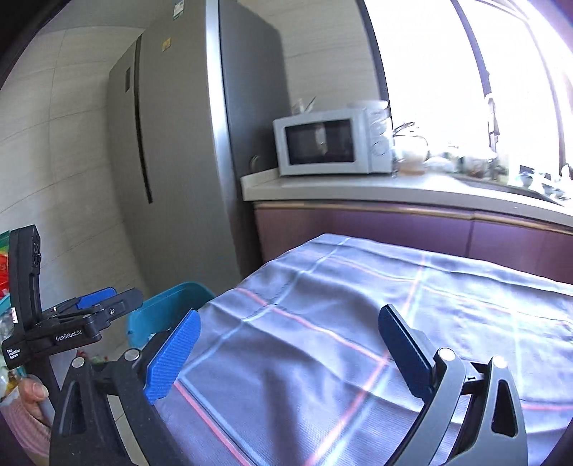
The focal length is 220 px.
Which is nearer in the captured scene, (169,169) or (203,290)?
(203,290)

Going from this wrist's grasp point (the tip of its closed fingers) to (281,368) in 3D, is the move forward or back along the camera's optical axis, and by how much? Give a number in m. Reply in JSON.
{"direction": "forward", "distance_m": 0.065}

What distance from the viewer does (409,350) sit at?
2.90 inches

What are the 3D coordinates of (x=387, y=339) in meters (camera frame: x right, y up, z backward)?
(0.049, -0.045, -0.094)

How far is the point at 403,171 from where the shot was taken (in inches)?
30.48

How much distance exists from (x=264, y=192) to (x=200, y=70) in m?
0.503

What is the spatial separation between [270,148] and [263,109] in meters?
0.184

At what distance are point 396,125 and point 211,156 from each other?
95.3cm

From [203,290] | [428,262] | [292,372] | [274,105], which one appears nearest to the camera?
[292,372]

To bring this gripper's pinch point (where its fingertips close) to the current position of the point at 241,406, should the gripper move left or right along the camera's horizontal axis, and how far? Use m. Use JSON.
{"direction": "left", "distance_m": 0.043}

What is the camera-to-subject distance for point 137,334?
349 mm

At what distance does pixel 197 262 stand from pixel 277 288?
26.89 inches

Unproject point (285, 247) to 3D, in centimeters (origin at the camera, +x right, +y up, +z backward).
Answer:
(-0.8, 0.5, -77.9)

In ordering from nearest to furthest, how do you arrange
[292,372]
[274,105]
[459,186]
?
[292,372], [459,186], [274,105]

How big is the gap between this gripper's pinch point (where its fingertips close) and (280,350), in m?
0.110

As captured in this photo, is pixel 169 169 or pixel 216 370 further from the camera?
pixel 169 169

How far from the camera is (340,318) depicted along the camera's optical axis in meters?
0.250

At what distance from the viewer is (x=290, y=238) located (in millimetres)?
753

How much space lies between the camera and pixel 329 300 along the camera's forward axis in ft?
0.920

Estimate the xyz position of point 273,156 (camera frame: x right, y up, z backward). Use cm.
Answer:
(-6.5, 41.6, -93.3)

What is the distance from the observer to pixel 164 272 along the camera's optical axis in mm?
1077

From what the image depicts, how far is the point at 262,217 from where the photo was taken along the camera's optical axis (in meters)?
0.769

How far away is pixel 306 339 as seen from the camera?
0.739ft

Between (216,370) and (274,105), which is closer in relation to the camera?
(216,370)

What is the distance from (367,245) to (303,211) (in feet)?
1.056

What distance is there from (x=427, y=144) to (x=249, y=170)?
2.651 ft

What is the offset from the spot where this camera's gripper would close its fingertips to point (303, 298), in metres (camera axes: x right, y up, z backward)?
(0.020, -0.032, -0.166)
